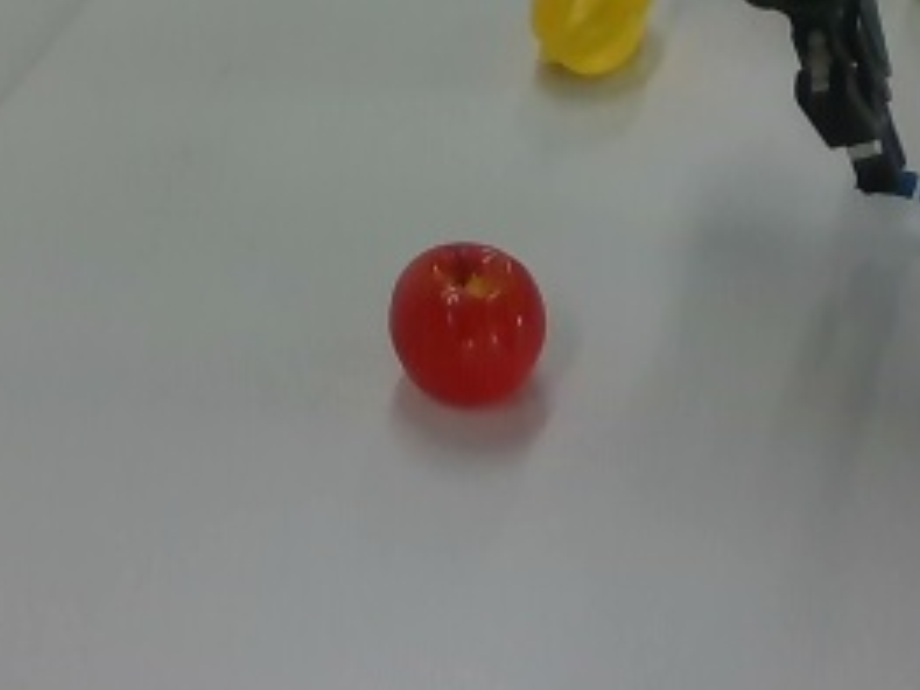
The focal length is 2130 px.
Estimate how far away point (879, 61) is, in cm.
113.9
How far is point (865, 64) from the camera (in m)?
1.111
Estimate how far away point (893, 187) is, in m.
1.146
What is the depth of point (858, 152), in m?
1.138
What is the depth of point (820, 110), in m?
1.090
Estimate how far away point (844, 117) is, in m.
1.093
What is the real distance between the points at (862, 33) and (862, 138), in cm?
5.5
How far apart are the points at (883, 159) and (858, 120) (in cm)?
5.3
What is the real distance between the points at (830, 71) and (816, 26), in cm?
2.5
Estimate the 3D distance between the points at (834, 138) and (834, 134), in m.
0.003
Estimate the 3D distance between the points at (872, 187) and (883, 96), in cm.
5.0
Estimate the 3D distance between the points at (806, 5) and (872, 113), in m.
0.079
